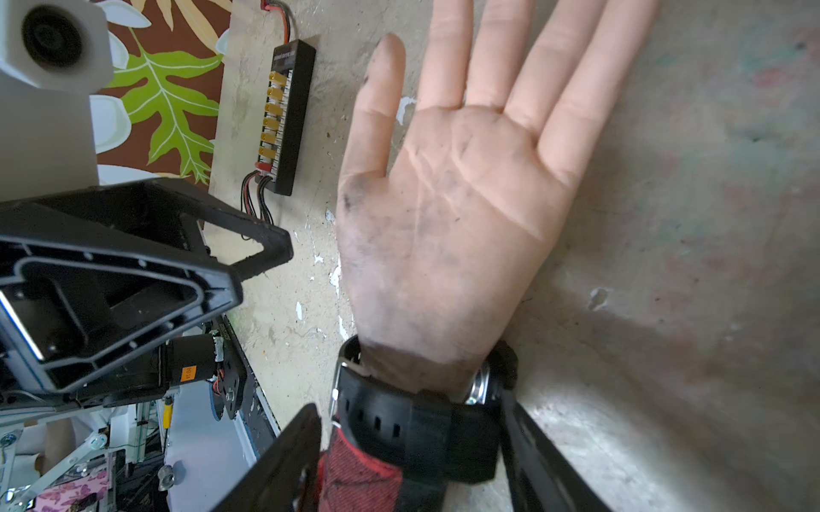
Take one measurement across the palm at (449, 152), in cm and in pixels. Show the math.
True size ~ 8.9 cm
Edge pixels: (355, 111), (569, 204)
Size in pixels = sqrt((569 - 355)**2 + (204 - 111)**2) = 233 px
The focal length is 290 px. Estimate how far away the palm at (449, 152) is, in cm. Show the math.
Distance = focal length * true size / size in pixels = 290 * 8.9 / 233 = 11.1 cm
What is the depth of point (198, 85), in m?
0.559
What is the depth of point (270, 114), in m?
0.316
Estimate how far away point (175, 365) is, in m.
0.392
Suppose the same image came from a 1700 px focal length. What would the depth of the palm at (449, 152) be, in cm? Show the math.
Distance = focal length * true size / size in pixels = 1700 * 8.9 / 233 = 64.9 cm
